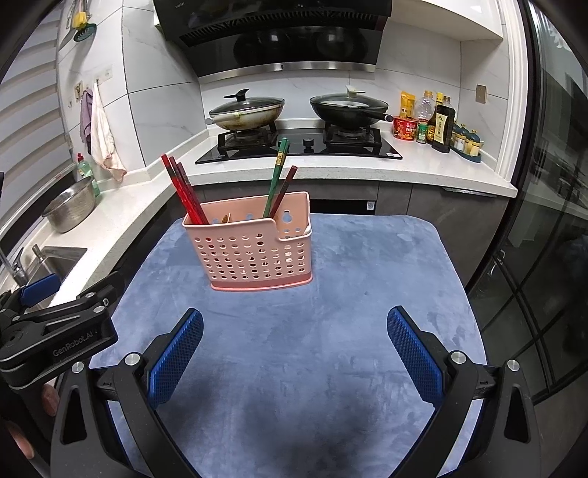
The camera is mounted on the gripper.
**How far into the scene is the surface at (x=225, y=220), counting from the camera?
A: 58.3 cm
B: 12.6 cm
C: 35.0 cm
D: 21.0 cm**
C

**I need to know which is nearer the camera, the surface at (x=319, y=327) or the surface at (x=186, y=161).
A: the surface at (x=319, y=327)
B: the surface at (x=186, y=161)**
A

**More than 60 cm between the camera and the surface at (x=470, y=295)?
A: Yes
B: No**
A

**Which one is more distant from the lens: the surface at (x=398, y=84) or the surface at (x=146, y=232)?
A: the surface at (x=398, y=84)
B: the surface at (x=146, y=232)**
A

